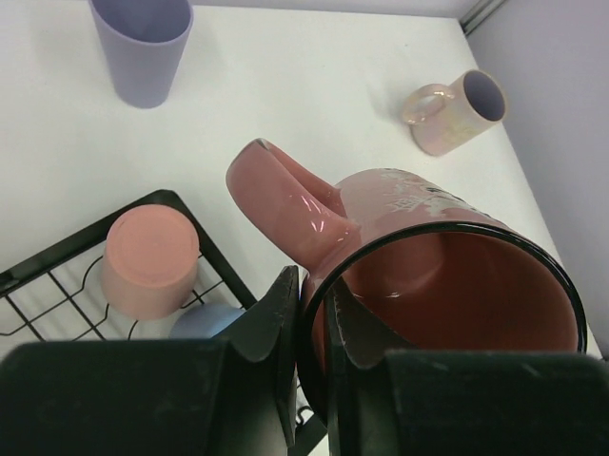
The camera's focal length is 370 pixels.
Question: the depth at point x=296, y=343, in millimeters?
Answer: About 109 mm from the camera.

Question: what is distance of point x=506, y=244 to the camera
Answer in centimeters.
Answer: Roughly 12.1 cm from the viewpoint.

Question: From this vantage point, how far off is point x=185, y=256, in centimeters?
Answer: 26.3 cm from the camera.

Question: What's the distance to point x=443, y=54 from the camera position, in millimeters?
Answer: Depth: 698 mm.

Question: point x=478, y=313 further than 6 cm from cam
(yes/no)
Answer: Yes.

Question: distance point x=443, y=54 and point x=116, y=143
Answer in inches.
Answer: I get 23.6 in.

